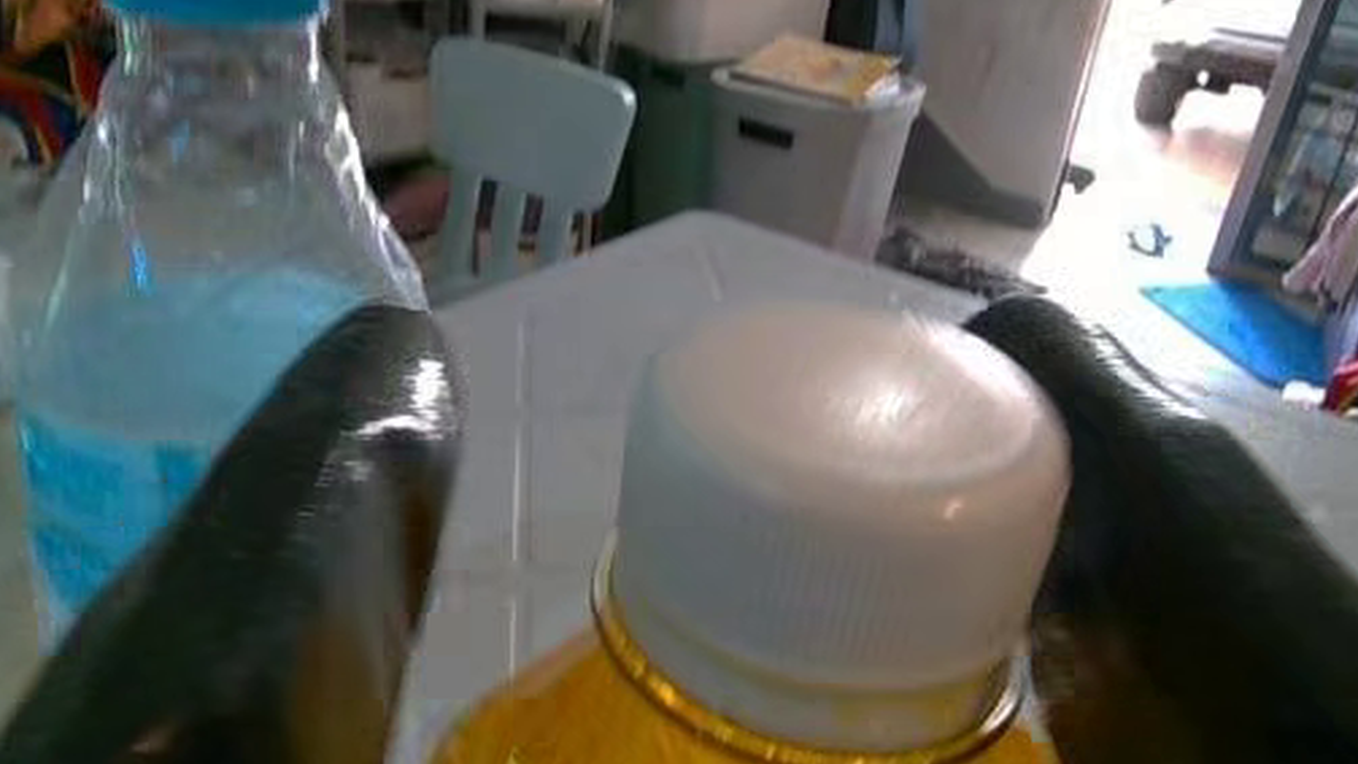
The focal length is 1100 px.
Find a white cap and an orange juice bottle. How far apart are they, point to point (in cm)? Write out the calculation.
White cap: at (843, 492), depth ≈ 6.5 cm
Orange juice bottle: at (778, 757), depth ≈ 7.0 cm
Difference across the image ≈ 1.8 cm
Depth difference = 7.0 − 6.5 = 0.5 cm
Straight-line distance = √(difference across the image² + depth difference²) = √(1.8² + 0.5²) = 1.9 cm
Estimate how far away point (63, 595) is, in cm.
16.4
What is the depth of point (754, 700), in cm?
6.9
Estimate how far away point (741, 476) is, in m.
0.067
